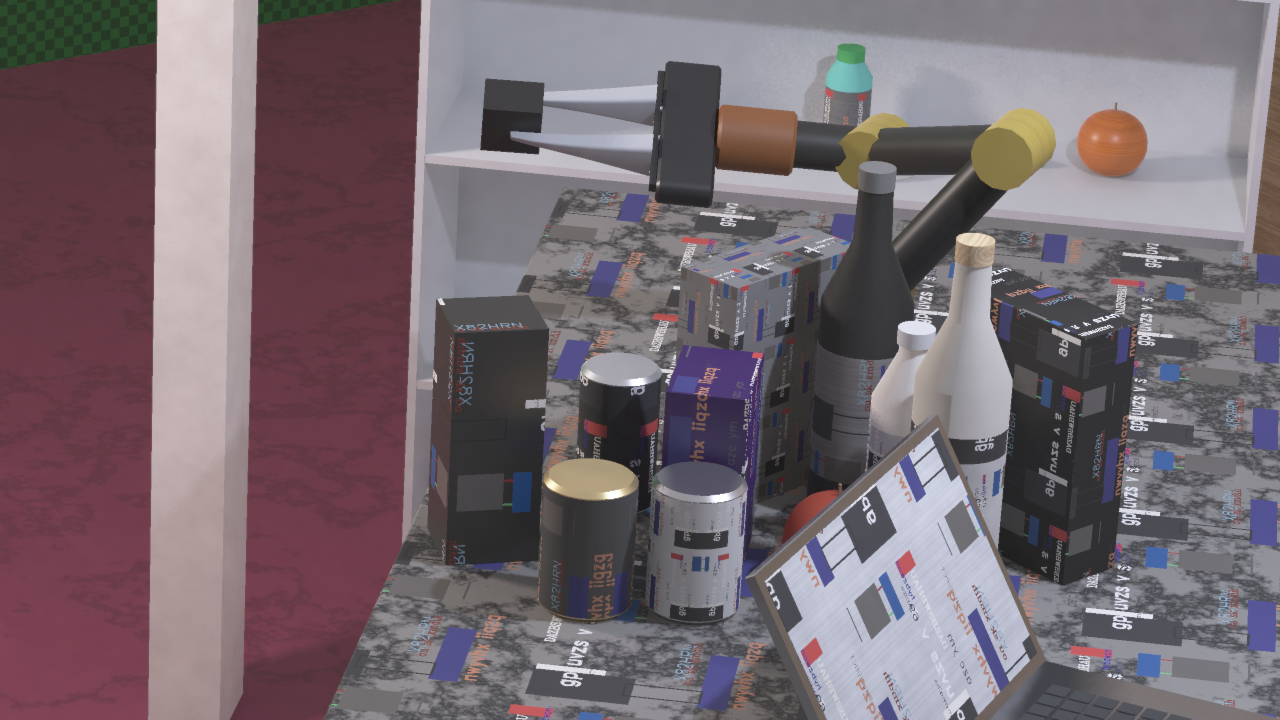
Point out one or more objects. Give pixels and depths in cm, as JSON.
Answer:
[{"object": "box", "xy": [1062, 426], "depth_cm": 358.4}]

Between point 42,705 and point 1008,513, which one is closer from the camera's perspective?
point 1008,513

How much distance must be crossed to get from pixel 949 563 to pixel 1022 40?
1558 mm

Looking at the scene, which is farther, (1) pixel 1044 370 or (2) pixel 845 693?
(1) pixel 1044 370

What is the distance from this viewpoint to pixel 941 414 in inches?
137.90

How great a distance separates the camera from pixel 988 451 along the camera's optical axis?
3.516 m

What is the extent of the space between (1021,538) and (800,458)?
21.9 centimetres

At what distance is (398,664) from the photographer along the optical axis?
134.98 inches

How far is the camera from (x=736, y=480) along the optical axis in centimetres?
350.9

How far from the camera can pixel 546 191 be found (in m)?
4.989

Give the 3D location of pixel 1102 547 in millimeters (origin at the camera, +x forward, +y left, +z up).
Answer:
(3641, -372, -151)

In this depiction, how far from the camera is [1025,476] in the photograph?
11.905ft

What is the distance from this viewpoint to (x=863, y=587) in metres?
3.270

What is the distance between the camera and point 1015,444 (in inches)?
142.90

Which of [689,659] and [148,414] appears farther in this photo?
[148,414]

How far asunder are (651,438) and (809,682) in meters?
0.551

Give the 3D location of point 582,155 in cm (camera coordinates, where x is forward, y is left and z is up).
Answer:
(388.4, 4.9, 17.5)

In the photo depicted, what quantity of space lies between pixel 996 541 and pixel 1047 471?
0.082 m
